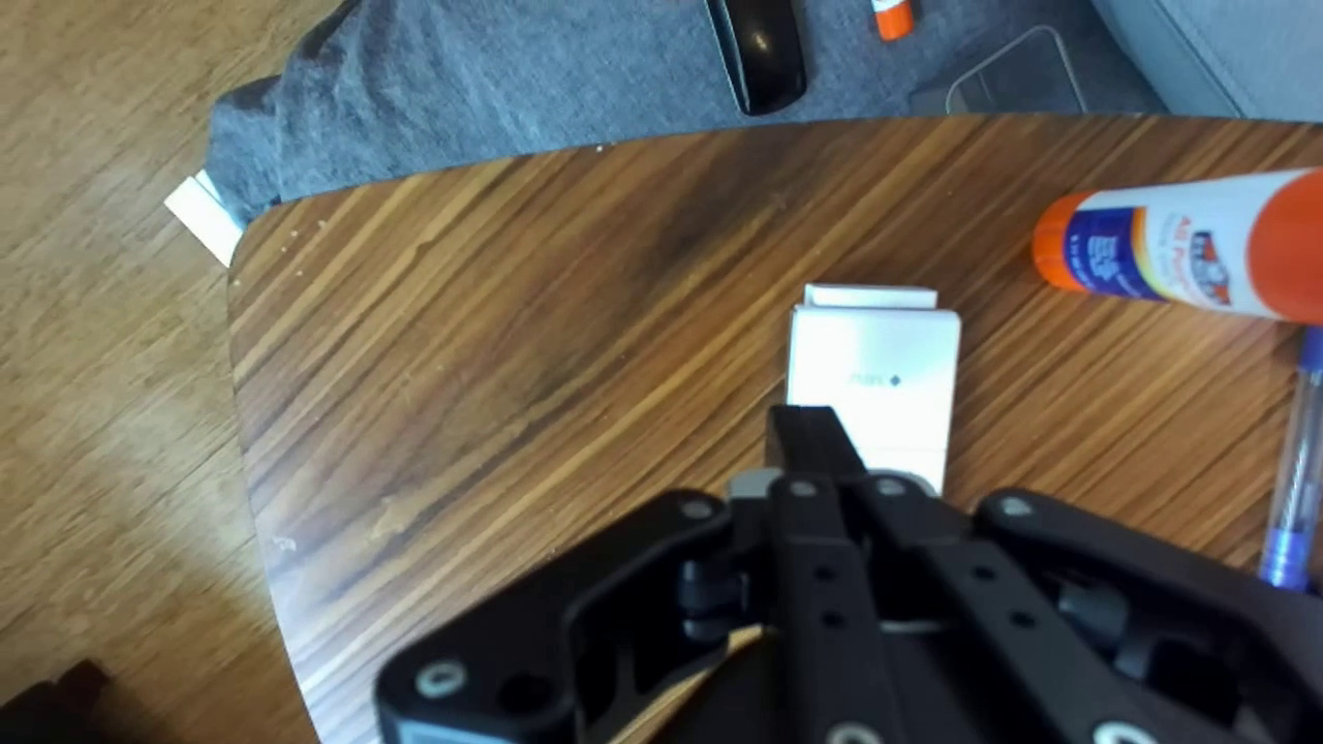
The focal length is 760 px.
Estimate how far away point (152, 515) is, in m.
1.225
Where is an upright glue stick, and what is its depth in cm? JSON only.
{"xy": [1168, 244], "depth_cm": 15.3}
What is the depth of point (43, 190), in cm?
114.4
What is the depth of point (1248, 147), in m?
0.204
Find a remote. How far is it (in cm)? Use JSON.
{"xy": [879, 363], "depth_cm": 19.6}
